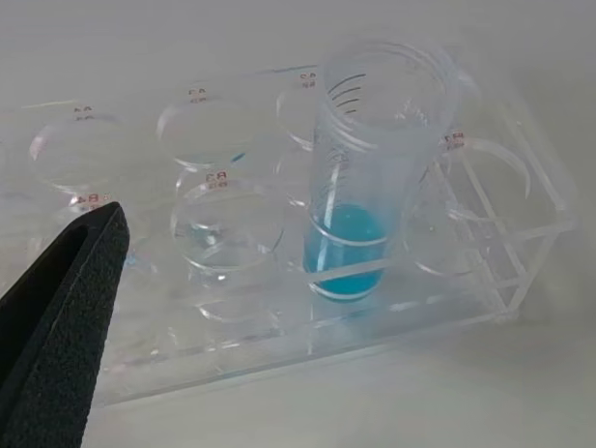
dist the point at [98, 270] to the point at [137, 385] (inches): 5.5
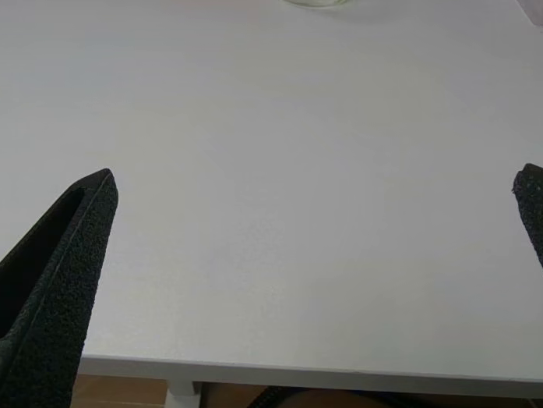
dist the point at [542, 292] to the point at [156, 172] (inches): 8.7
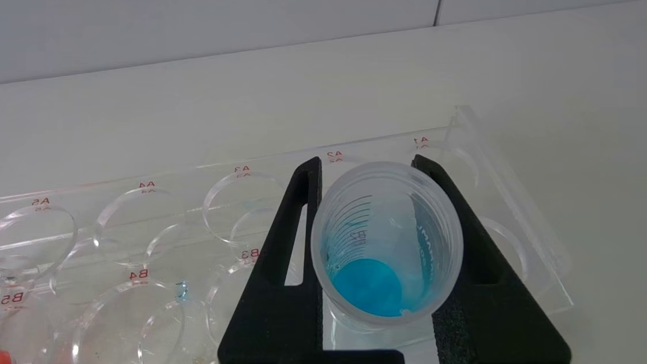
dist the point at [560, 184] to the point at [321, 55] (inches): 8.2
